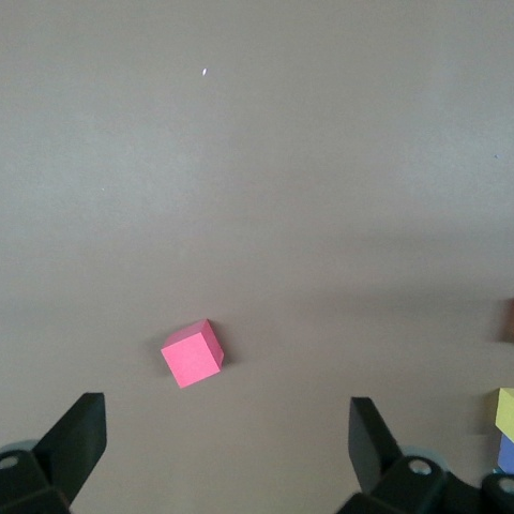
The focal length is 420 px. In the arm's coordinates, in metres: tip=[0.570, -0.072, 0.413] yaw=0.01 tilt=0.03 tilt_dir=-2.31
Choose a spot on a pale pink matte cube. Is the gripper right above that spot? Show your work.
Pale pink matte cube: at (192, 352)
Spot straight below the gripper: (254, 272)
Gap right in the picture ~ -0.081 m
Gap up in the picture ~ -0.096 m
Picture right, in the arm's axes = (cos(yaw), sin(yaw)) = (cos(0.01), sin(0.01)) = (1.000, 0.010)
Picture up, in the arm's axes = (-sin(yaw), cos(yaw)) = (-0.010, 1.000)
Move = gap right * picture right + gap up * picture up = -0.081 * (1.000, 0.010) + (-0.096) * (-0.010, 1.000) = (-0.080, -0.097) m
Target = tip + move = (0.570, -0.072) + (-0.080, -0.097) = (0.490, -0.169) m
Length of the move = sqrt((-0.080)**2 + (-0.097)**2) = 0.126 m
Lined up (within 0.02 m)? 0.126 >= 0.02, so no
